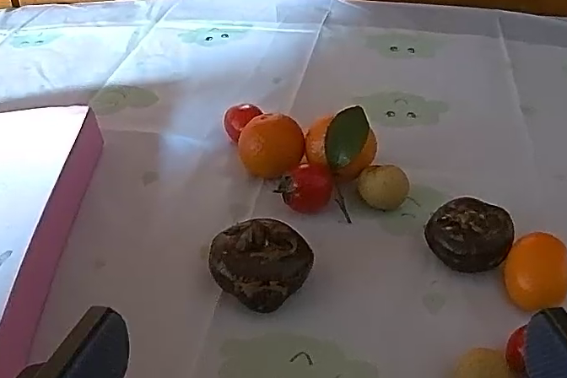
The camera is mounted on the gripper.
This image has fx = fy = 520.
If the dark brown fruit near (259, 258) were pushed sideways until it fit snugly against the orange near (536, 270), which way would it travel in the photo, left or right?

right

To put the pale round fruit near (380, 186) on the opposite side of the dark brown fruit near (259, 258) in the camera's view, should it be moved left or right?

left

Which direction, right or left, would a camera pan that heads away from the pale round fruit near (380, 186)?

left

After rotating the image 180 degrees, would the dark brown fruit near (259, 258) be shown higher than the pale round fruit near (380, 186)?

yes

